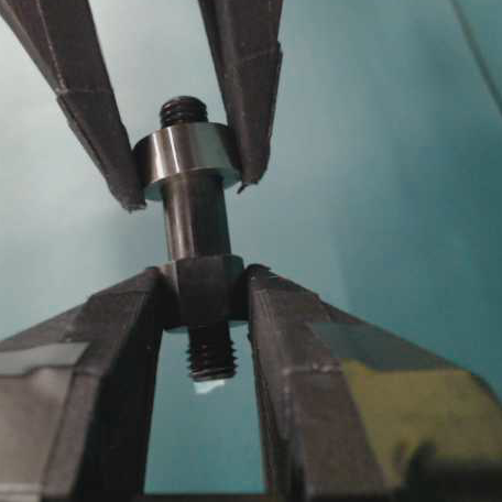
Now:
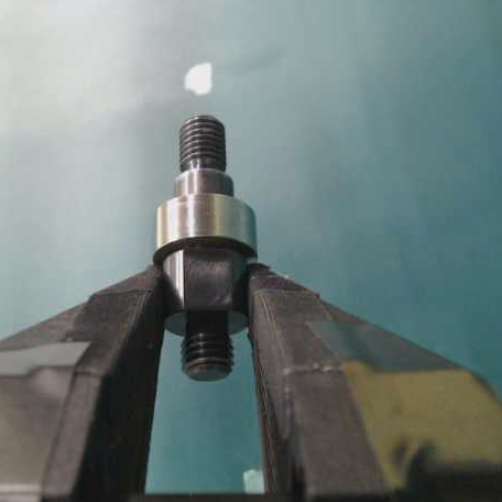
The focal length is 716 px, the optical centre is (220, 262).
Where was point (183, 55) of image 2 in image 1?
hidden
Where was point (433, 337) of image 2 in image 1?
hidden
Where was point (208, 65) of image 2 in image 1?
hidden
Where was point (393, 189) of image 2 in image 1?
[355, 286]
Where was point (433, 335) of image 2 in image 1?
hidden
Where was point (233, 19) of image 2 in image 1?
hidden
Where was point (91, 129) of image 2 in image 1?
[65, 234]
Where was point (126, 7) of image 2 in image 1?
hidden
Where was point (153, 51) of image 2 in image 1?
hidden
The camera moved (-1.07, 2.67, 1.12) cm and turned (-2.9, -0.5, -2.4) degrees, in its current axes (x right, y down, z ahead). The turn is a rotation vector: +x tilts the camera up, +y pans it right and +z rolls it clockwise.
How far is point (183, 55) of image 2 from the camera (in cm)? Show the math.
In image 1: hidden, so can't triangulate
Estimated depth ≈ 33.0 cm
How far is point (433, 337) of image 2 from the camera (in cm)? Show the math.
In image 1: hidden, so can't triangulate
Estimated depth ≈ 25.7 cm
